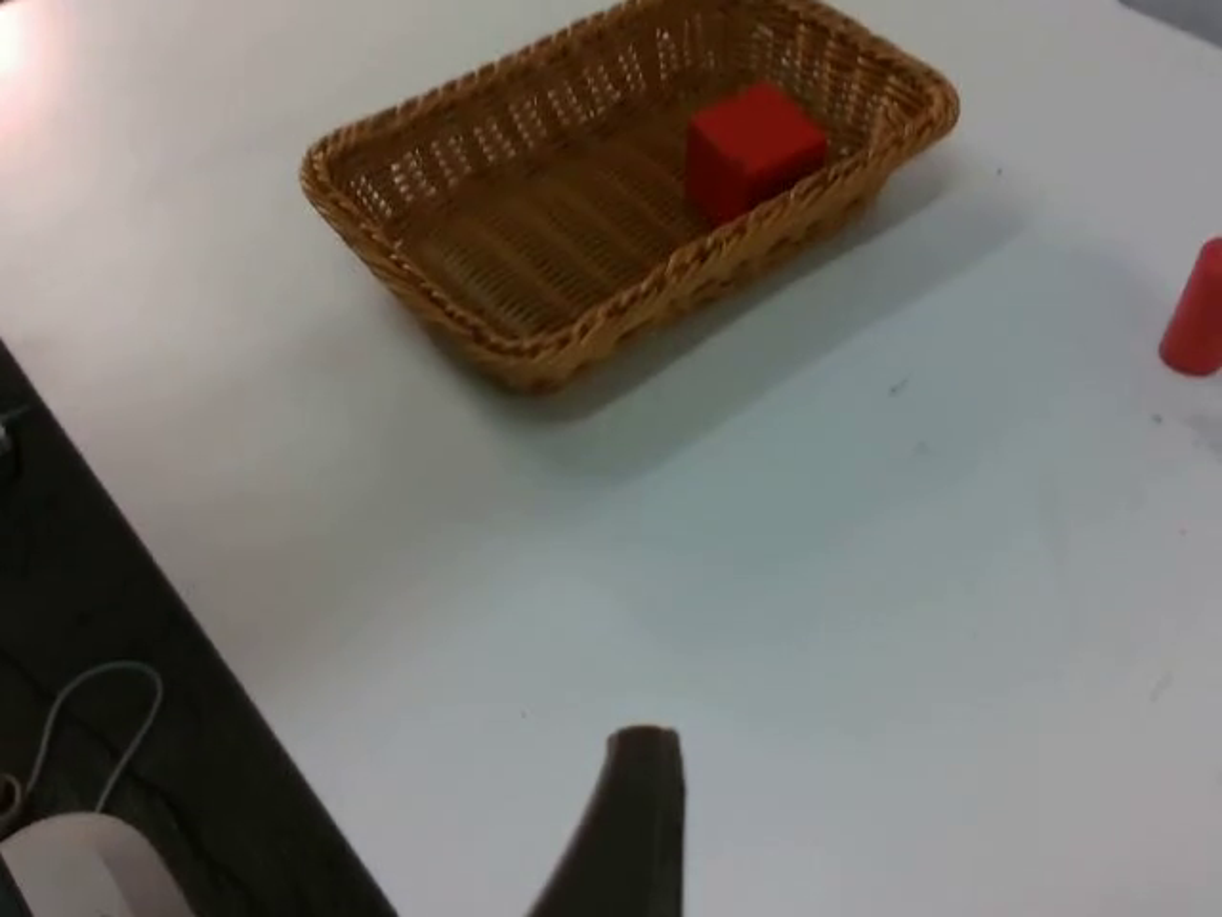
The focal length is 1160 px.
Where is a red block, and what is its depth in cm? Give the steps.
Position in the image: (753, 142)
Edge pixels: (686, 182), (806, 115)
Apparent span = √((806 - 686)² + (182 - 115)²) = 137 px
Physical span ≈ 6.7 cm
Depth = focal length × physical span / apparent span = 1160 × 6.7 / 137 = 56.7 cm
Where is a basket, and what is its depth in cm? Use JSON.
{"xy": [510, 199], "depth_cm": 61.8}
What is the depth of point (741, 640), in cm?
45.8
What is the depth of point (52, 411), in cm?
55.6
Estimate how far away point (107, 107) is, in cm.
71.1
